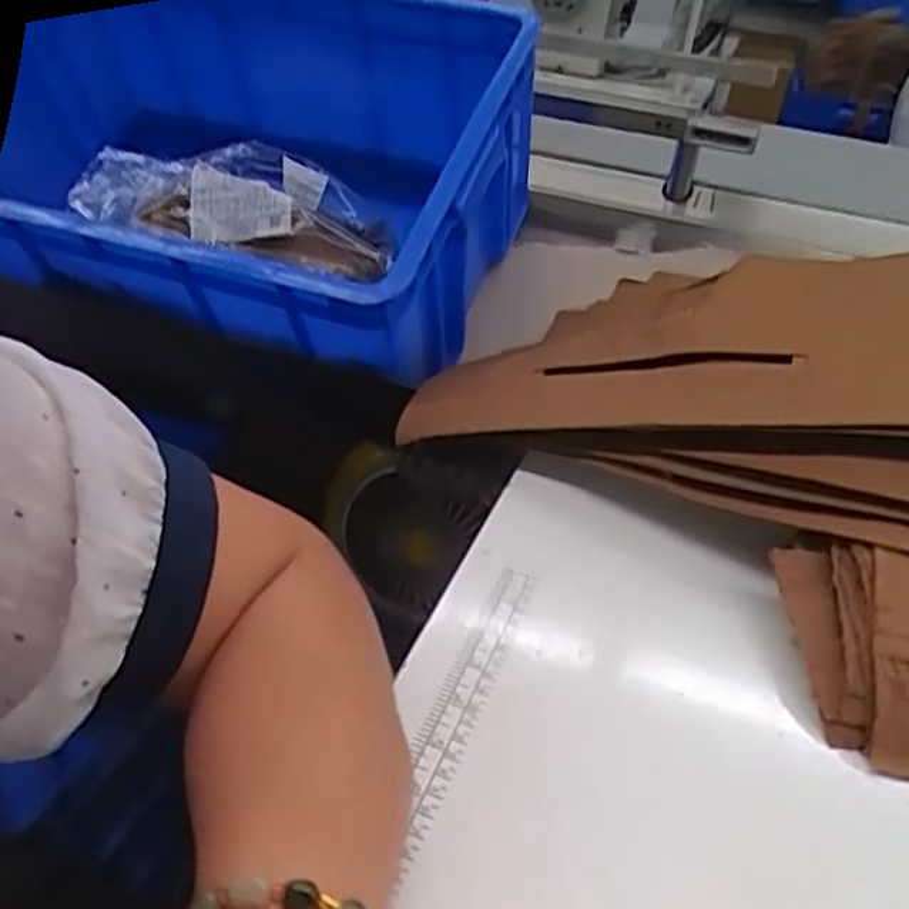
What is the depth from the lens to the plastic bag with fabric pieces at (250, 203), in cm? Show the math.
Opposite edges: (78, 179), (393, 249)
Physical span across the line of sight ~ 29.5 cm
Span in the image = sqrt((393 - 78)**2 + (249 - 179)**2) = 323 px
Focal length ~ 850 px
Depth = focal length * physical span / span in the image = 850 * 29.5 / 323 = 77.6 cm
